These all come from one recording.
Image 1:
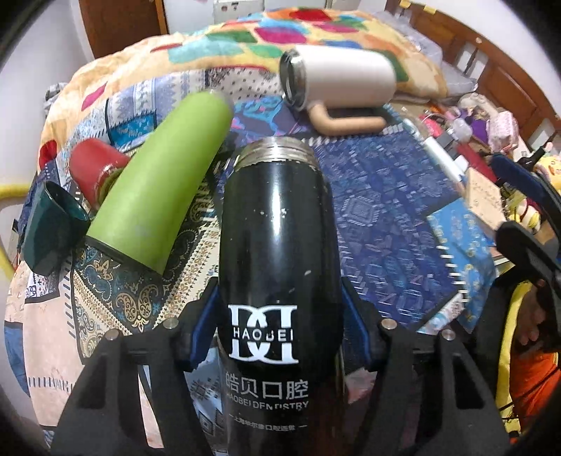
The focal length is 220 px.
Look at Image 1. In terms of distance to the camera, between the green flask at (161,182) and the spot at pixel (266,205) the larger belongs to the green flask at (161,182).
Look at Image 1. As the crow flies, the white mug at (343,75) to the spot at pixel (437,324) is 26.0 cm.
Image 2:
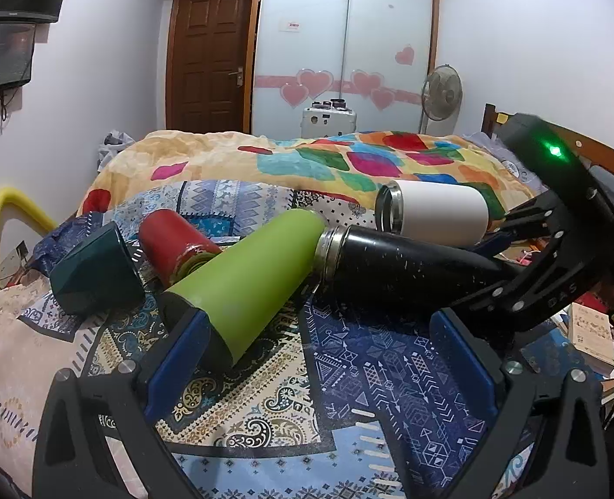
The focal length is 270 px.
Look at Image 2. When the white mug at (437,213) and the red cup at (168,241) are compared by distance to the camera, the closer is the red cup.
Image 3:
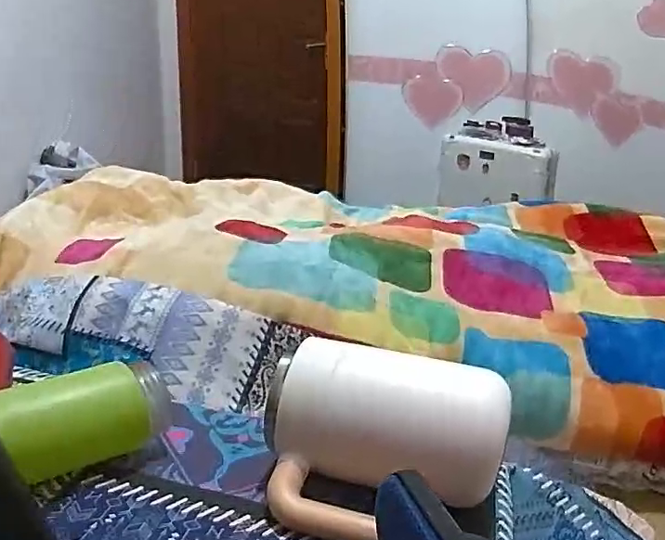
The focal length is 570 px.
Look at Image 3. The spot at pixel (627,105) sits 191.1 cm from the camera.
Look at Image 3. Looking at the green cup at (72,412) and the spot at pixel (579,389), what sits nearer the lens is the green cup at (72,412).
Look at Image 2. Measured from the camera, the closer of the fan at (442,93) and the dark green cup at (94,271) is the dark green cup.
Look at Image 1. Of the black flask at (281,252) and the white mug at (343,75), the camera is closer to the black flask.
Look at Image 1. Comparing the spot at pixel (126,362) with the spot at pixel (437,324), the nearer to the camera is the spot at pixel (126,362).
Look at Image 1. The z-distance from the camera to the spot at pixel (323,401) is 6.9 cm.
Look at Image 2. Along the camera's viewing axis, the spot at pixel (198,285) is 15.0 cm out.
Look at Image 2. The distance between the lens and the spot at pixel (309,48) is 162.1 cm.
